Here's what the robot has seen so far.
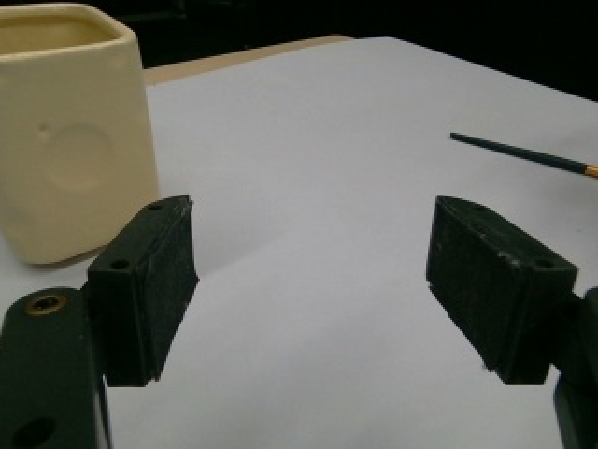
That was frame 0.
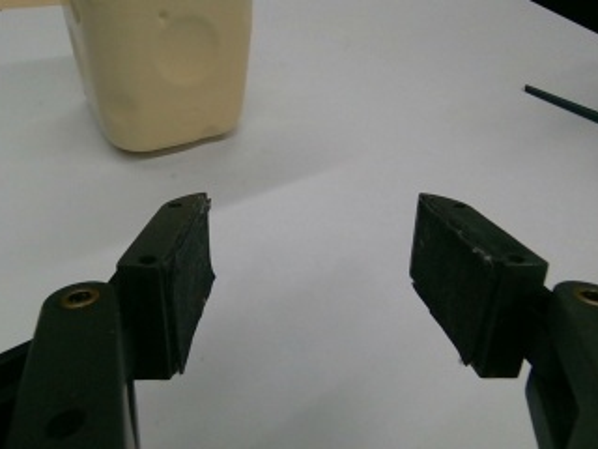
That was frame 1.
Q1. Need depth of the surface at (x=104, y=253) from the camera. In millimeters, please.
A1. Around 179 mm.

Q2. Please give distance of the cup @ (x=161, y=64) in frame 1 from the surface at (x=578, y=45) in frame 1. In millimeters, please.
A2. 478 mm

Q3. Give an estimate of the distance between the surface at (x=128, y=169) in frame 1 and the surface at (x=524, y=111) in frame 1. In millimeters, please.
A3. Roughly 310 mm in a straight line.

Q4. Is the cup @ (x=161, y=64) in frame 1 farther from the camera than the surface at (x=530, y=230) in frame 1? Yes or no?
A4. No

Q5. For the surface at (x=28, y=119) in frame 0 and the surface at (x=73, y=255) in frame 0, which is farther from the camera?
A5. The surface at (x=73, y=255) in frame 0 is further away.

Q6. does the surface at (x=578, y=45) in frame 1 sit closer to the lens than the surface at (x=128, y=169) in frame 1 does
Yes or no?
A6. No

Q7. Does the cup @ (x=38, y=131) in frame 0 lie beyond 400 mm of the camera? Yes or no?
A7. No

